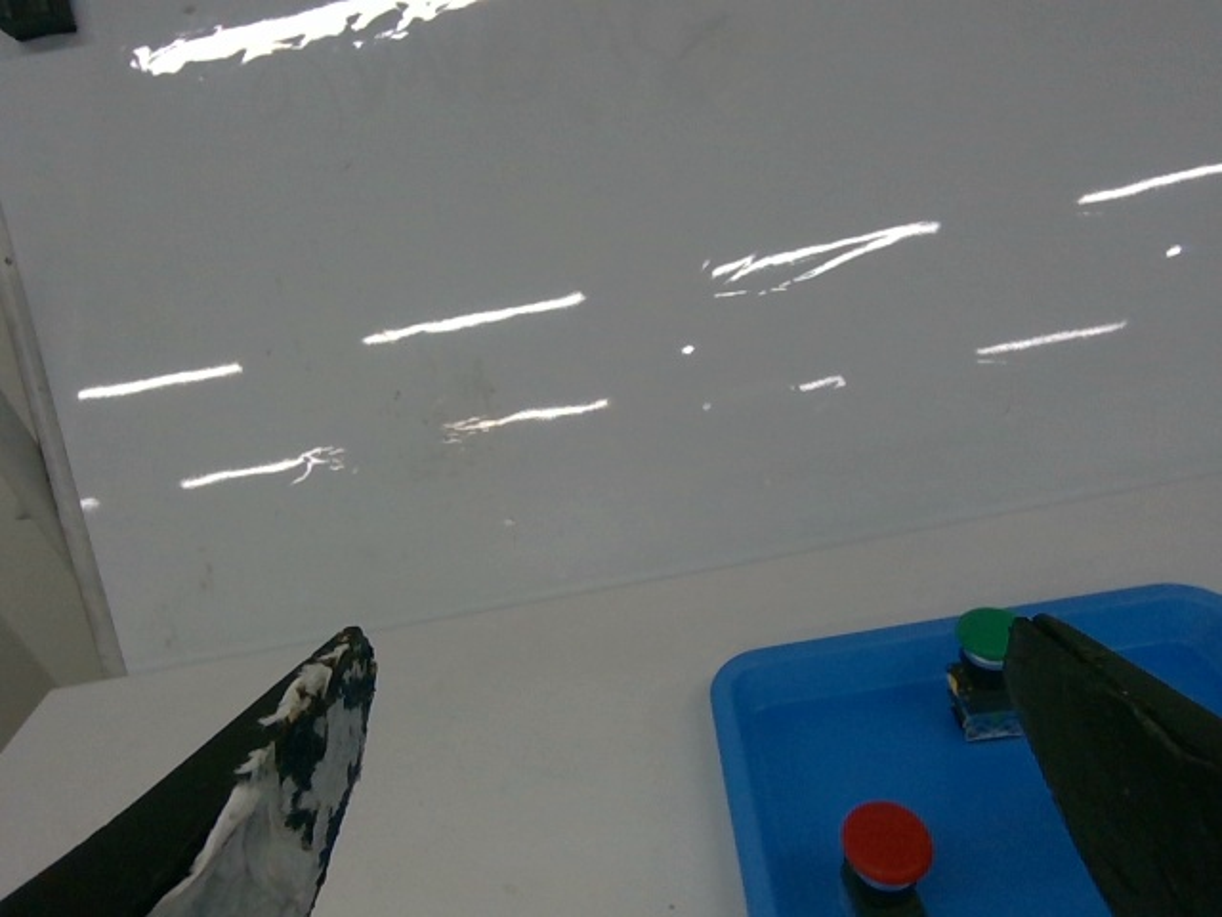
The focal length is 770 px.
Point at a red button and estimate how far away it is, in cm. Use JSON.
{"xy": [888, 845], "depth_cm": 33.1}
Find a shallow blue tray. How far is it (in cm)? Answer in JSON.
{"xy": [833, 725], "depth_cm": 47.7}
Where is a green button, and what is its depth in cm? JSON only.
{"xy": [982, 631], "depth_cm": 42.4}
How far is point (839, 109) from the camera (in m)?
0.60
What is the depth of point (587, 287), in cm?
62.1
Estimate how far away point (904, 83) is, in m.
0.60
